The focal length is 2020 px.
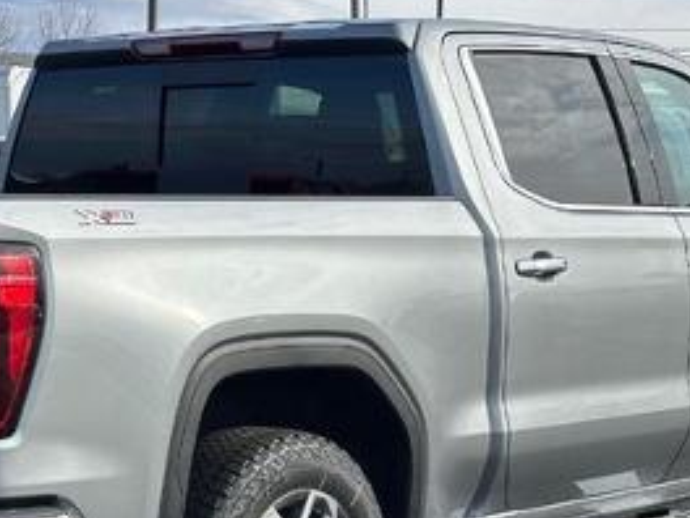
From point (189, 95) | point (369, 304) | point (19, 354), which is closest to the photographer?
point (19, 354)

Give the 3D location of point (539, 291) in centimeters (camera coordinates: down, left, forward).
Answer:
(10, -58, 606)

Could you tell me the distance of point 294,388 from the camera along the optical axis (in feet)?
18.2

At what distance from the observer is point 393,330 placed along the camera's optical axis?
5.53 m

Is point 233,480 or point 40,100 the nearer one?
point 233,480

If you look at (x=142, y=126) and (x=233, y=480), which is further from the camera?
(x=142, y=126)

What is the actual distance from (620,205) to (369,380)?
1.41 metres

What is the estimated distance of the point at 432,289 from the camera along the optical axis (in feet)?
18.6

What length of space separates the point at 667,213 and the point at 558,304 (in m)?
0.76

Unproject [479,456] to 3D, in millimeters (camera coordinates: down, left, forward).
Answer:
(572, -390, 5858)

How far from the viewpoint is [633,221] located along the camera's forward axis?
21.4 feet

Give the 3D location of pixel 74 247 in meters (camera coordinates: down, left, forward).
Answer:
(-0.03, 0.63, 4.68)

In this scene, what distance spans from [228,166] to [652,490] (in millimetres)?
1754

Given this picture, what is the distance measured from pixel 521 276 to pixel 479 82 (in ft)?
2.18

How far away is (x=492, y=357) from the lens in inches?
232

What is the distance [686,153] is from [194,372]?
8.71 ft

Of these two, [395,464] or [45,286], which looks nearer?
[45,286]

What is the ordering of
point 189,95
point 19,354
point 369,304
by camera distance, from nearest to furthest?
point 19,354
point 369,304
point 189,95

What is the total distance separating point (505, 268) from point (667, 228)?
36.6 inches

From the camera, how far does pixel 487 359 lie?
5.87 m

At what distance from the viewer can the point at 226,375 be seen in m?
5.06

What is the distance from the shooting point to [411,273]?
18.4ft

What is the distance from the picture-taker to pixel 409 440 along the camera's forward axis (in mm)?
5627
